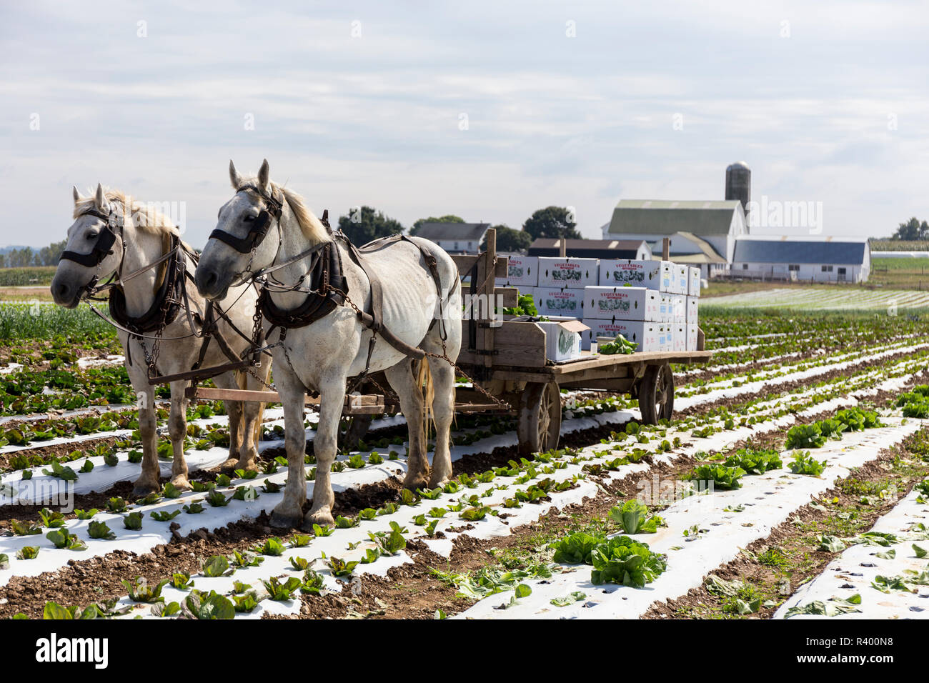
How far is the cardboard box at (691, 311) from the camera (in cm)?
1171.9
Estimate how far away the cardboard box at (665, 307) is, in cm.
1077.3
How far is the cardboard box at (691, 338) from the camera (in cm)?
1173.4
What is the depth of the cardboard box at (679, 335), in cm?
1128.9
